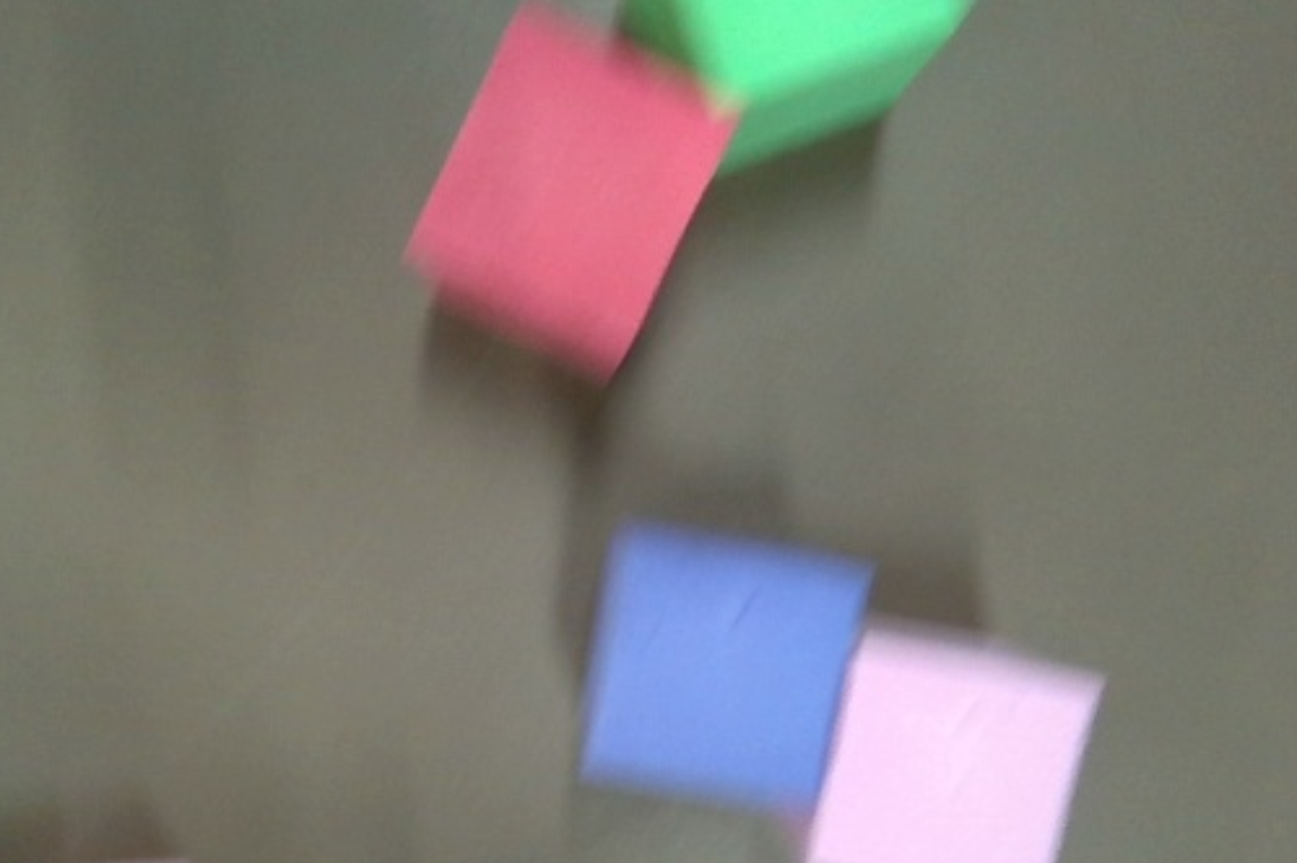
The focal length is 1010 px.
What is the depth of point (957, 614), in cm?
30.7
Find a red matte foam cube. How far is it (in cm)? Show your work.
Pixel: (588, 149)
Opposite edges: (458, 137), (678, 243)
Span in pixels = √((678 - 458)² + (243 - 137)²) = 244 px
Real span ≈ 5.9 cm
Depth = focal length × real span / span in pixels = 1010 × 5.9 / 244 = 24.4 cm
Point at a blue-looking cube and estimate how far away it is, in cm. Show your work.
Pixel: (726, 632)
Opposite edges: (594, 647), (840, 690)
Span in pixels = √((840 - 594)² + (690 - 647)²) = 250 px
Real span ≈ 6.2 cm
Depth = focal length × real span / span in pixels = 1010 × 6.2 / 250 = 25.0 cm
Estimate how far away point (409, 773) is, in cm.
31.8
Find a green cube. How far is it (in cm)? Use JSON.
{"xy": [812, 35], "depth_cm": 23.4}
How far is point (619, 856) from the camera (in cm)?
31.9
